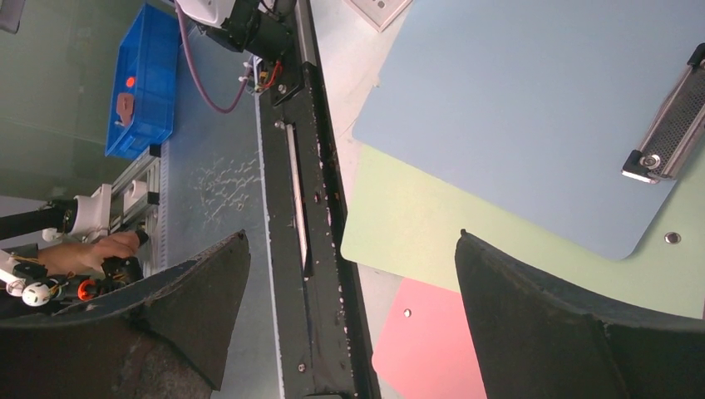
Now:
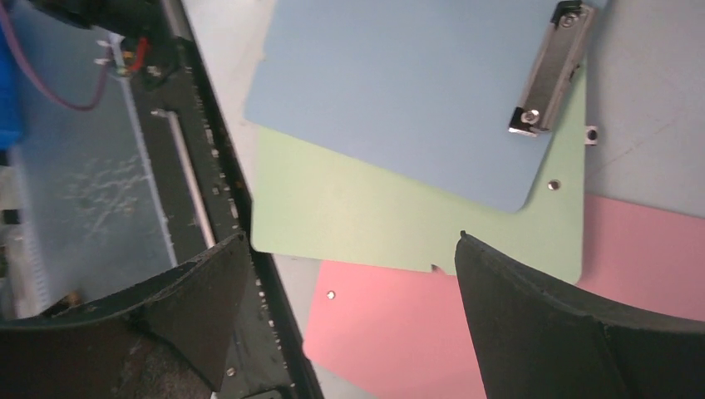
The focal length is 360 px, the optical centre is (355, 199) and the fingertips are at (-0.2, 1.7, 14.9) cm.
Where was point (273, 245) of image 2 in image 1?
[358, 256]
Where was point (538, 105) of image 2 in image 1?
[660, 150]
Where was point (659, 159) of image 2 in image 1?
out of view
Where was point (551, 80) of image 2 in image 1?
[679, 124]
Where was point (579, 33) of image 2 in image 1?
out of view
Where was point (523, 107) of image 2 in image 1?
[642, 151]
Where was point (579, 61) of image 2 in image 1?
out of view
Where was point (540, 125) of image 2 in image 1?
[661, 172]
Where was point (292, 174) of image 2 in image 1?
[387, 191]
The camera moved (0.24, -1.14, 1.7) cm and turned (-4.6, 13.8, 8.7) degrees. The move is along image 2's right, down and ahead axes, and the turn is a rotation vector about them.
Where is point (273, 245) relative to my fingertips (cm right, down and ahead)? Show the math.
Same point in image 1: (358, 256)
Lens distortion: small
Without the rotation = (358, 256) rotated by (4.6, -13.8, -8.7) degrees = (277, 233)
Parallax in y = 233 - 245 = -12 px
Pixels from centre = 233 - 199 = 34 px
Depth = (focal length · move down - pixels from centre · move ahead) / parallax = (360 · (-1.14) - 34 · 1.7) / (-12) = (-410.4 - 57.8) / (-12) = -468.2 / (-12) = 39.0 cm
Right of the camera = (x - centre x) · depth / focal length = (273 - 355) · 39.0 / 360 = -8.9 cm
Down from the camera = (y - centre y) · depth / focal length = (245 - 199) · 39.0 / 360 = 5.0 cm
Offset = (right, down, depth) - fingertips = (-8.9, 5.0, 39.0) - (-0.2, 1.7, 14.9) = (-8.7, 3.3, 24.1) cm
Would the fingertips close on that exact spot? no
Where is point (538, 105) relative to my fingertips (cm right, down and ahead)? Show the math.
Same point in image 1: (660, 150)
Lens distortion: small, but there's too little parallax to triangulate reliably
Depth ≈ 25.9 cm
Right of the camera ≈ 13.3 cm
Down from the camera ≈ -6.9 cm
Offset = (right, down, depth) - fingertips = (13.3, -6.9, 25.9) - (-0.2, 1.7, 14.9) = (13.5, -8.6, 11.0) cm
Would the fingertips close on that exact spot? no
